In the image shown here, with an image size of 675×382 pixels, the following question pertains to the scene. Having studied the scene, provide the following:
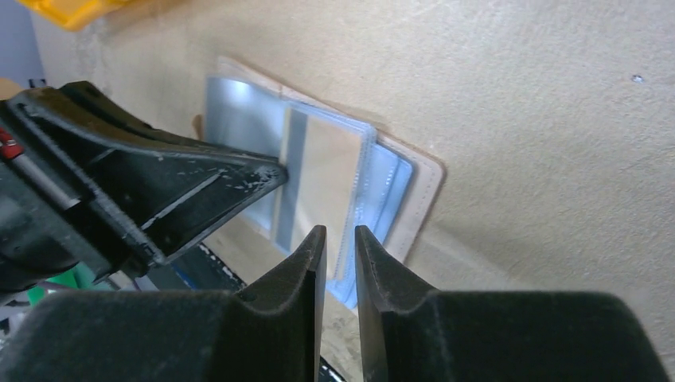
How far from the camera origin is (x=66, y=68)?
422mm

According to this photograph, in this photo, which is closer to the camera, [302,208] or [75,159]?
[75,159]

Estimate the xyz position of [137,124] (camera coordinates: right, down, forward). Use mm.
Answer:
(-113, -40, 187)

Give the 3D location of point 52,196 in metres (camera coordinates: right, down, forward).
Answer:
(-0.134, 0.000, 0.157)

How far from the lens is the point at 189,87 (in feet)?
0.845

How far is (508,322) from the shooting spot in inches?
1.26

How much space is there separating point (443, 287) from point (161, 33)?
269 millimetres

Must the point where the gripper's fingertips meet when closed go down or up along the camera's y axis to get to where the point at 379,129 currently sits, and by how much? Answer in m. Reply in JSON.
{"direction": "up", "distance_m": 0.047}

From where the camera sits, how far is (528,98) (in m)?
0.121

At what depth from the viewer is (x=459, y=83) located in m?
0.135

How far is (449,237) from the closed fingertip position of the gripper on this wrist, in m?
0.050

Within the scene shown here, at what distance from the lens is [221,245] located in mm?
300

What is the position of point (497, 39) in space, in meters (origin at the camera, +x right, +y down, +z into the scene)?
(0.054, -0.056, 0.122)

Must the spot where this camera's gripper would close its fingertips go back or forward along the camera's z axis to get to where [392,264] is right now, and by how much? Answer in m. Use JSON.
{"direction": "back", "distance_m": 0.051}

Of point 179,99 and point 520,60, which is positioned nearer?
point 520,60

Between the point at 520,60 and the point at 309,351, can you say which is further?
the point at 520,60

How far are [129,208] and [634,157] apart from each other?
0.215 meters

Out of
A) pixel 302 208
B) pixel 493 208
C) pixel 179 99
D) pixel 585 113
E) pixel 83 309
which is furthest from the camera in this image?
pixel 179 99

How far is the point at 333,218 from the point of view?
0.195 m

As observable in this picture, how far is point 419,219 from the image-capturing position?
16.4 centimetres

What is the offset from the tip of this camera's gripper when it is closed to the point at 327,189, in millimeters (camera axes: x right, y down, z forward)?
(-7, -19, 42)

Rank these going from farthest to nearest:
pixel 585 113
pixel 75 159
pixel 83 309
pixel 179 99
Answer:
pixel 179 99, pixel 75 159, pixel 585 113, pixel 83 309

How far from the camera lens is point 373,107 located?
16.2 cm

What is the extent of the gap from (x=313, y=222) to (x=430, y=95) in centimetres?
10.1

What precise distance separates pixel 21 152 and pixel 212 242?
0.567 ft

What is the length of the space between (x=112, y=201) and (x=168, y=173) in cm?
2.9

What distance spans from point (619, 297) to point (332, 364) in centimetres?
18.3
